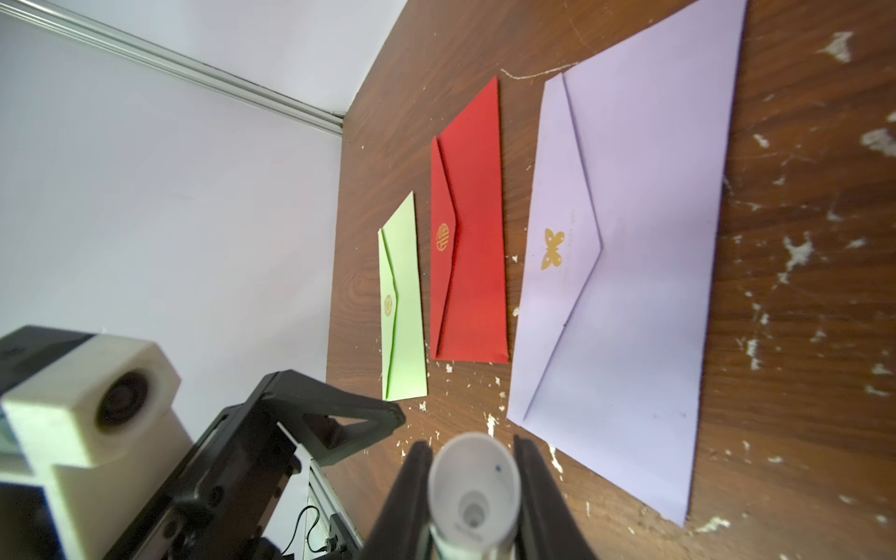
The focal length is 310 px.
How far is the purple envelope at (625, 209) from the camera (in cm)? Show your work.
Actual size ≈ 25.0 cm
Edges: (595, 473), (647, 28)
Size in the image = √((647 - 595)² + (473 - 28)²) = 448 px
Distance from the camera = focal length · actual size / size in the image = 310 · 25.0 / 448 = 17.3 cm
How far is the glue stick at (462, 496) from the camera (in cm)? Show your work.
Actual size ≈ 2.1 cm
Edges: (427, 495), (521, 498)
Size in the image = √((521 - 427)² + (498 - 495)²) = 94 px
Distance from the camera = focal length · actual size / size in the image = 310 · 2.1 / 94 = 6.9 cm
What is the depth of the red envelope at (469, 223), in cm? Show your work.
Actual size ≈ 25.4 cm
Edges: (469, 103), (469, 361)
Size in the image = 361 - 103 = 258 px
Distance from the camera = focal length · actual size / size in the image = 310 · 25.4 / 258 = 30.5 cm
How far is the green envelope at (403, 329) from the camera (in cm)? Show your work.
Actual size ≈ 25.3 cm
Edges: (400, 204), (405, 399)
Size in the image = √((405 - 400)² + (399 - 204)²) = 195 px
Distance from the camera = focal length · actual size / size in the image = 310 · 25.3 / 195 = 40.2 cm
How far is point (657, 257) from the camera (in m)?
0.168
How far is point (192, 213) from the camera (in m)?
0.612
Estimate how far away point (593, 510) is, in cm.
17.6
